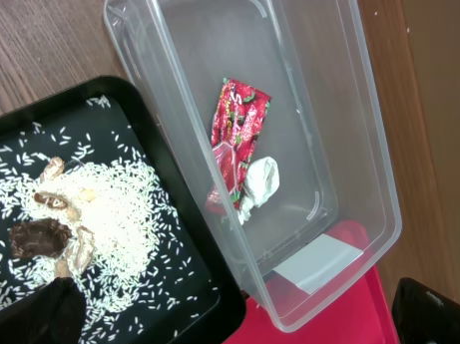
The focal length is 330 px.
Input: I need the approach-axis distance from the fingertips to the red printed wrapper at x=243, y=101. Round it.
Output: About 0.26 m.
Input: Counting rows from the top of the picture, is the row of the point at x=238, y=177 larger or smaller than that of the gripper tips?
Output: Smaller.
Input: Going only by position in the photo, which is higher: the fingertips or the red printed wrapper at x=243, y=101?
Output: The red printed wrapper at x=243, y=101.
